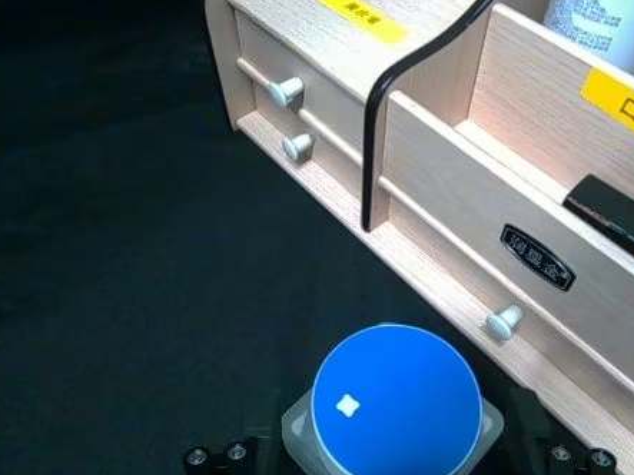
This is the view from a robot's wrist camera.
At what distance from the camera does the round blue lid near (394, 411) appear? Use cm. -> 17.7 centimeters.
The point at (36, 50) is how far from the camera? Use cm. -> 38.2 centimeters.
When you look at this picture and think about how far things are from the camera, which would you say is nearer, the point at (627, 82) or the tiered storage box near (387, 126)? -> The point at (627, 82).
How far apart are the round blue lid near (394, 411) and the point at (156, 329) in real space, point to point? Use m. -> 0.124 meters.
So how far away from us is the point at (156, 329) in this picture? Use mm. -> 256 millimeters.
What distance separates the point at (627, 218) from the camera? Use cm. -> 20.1 centimeters.
